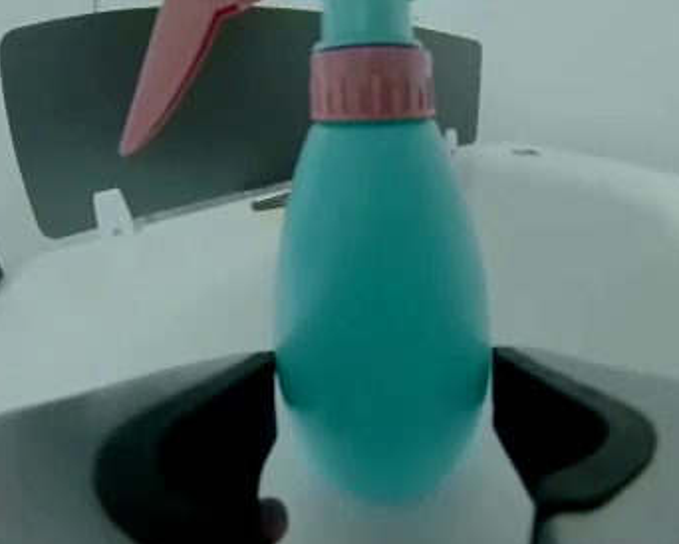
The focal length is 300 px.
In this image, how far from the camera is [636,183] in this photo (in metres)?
0.360

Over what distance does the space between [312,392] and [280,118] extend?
37.6cm

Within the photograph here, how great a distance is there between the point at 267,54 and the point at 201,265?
266 millimetres

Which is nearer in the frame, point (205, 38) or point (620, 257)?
point (205, 38)

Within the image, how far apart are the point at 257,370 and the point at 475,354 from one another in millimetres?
54

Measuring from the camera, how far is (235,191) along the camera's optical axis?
381 mm

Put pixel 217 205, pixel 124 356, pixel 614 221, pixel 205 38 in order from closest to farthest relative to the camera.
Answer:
pixel 205 38, pixel 124 356, pixel 614 221, pixel 217 205

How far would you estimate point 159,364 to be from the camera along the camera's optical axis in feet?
0.548

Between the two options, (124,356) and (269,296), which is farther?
(269,296)

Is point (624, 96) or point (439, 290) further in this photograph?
point (624, 96)

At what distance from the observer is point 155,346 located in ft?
0.587

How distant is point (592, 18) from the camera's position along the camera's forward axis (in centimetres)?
36.3

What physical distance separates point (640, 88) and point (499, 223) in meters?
0.564

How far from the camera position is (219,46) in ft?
0.907

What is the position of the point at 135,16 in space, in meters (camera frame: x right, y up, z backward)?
(-0.228, 0.251, -0.215)

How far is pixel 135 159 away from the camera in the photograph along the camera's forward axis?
0.296 m

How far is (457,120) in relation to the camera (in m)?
0.542

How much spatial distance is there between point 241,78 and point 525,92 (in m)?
0.689

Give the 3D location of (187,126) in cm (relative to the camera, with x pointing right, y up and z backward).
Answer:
(-18.3, 16.2, -30.7)

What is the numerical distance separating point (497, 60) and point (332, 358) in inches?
34.17

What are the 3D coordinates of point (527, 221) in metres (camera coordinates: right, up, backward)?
(0.207, 0.049, -0.290)

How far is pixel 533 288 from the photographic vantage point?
201 mm

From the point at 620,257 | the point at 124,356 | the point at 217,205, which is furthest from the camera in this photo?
the point at 217,205
